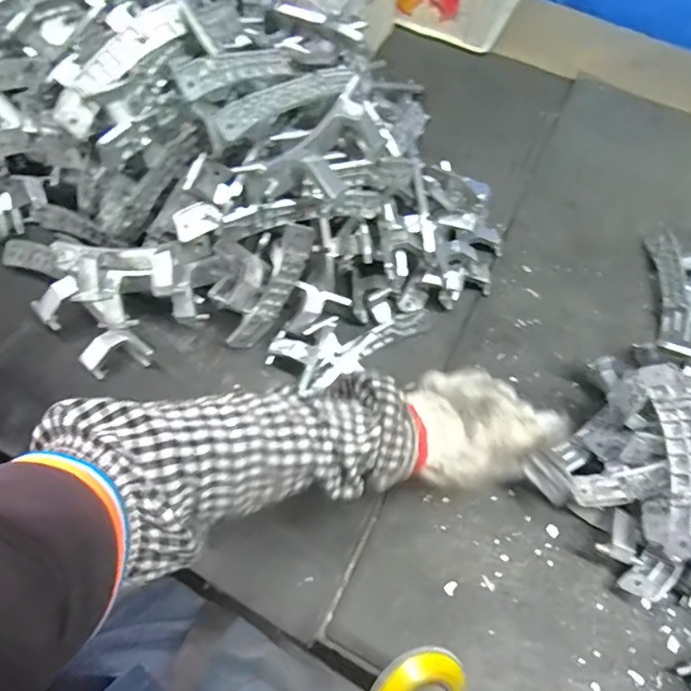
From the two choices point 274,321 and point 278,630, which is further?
point 274,321

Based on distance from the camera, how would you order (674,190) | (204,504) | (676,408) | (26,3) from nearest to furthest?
1. (204,504)
2. (676,408)
3. (26,3)
4. (674,190)

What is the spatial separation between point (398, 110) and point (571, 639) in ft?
1.92

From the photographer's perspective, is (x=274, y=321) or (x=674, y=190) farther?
(x=674, y=190)

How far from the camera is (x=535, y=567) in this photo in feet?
1.51

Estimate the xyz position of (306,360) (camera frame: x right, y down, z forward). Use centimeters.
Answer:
(-3.8, 1.5, 50.5)

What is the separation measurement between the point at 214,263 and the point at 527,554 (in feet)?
1.35

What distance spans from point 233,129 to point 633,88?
61.8cm

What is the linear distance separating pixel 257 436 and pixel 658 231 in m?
0.54

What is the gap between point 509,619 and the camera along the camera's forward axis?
1.455ft

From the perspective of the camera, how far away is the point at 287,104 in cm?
46.1

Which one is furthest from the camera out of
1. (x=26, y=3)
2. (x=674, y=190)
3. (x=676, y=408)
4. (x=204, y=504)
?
(x=674, y=190)

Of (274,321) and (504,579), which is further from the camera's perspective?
(274,321)

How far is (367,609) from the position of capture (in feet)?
1.48

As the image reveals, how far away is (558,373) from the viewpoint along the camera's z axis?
55.5cm

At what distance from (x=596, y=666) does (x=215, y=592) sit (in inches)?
13.13

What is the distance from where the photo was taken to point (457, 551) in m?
0.47

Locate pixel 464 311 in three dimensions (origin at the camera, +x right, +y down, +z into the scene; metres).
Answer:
(0.136, -0.039, 0.584)

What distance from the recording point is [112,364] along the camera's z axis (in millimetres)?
525

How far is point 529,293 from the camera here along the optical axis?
1.955 feet

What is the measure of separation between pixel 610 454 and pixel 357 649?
0.28 meters

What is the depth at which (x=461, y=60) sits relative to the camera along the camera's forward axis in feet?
2.39

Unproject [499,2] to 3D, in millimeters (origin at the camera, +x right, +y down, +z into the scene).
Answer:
(219, -488, 725)
